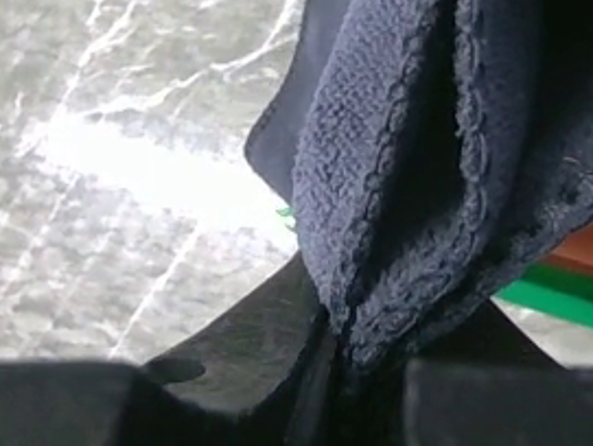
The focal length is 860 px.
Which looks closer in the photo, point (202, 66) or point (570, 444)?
point (570, 444)

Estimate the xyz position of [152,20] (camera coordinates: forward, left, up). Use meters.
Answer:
(0.460, 0.076, 0.108)

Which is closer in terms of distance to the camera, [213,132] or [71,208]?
[213,132]

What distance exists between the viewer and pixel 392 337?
0.087 m

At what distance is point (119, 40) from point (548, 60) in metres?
0.389

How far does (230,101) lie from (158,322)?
0.133 m

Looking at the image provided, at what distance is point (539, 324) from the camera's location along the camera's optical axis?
0.421 metres

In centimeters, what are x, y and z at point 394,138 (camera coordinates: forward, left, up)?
(9.3, -1.1, 0.9)

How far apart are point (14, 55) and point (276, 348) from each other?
45.5cm

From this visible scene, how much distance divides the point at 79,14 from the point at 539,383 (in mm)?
475

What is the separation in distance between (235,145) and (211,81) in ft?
0.117

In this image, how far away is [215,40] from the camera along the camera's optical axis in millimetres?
449

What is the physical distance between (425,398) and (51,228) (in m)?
0.502

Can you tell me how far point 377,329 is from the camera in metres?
0.091

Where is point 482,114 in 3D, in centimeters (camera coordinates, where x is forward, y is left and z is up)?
(9.1, -2.0, 1.2)

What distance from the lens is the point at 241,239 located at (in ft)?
1.547

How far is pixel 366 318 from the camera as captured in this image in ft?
0.308

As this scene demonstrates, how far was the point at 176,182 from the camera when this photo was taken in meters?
0.478

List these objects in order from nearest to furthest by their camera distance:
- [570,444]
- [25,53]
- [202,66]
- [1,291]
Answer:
[570,444]
[202,66]
[25,53]
[1,291]

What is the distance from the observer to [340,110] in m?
0.099

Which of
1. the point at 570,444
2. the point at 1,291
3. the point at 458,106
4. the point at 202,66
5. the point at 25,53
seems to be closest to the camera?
the point at 570,444

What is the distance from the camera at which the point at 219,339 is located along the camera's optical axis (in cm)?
8.6

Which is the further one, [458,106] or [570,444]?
[458,106]
